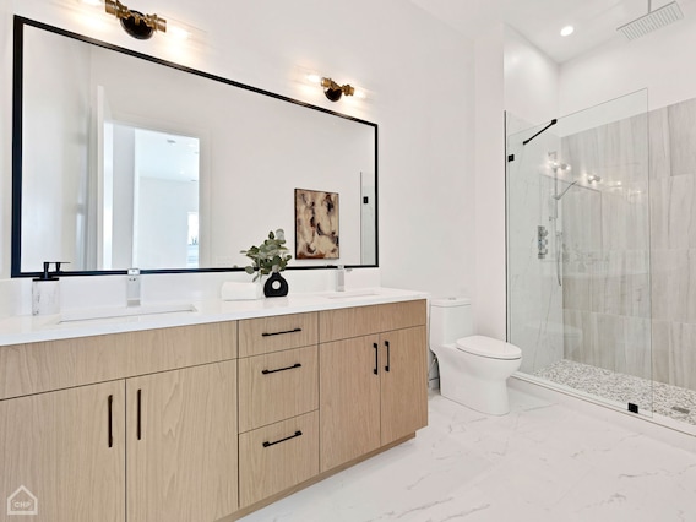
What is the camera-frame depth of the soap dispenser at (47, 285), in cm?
128.8
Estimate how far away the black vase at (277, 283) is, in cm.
180.4
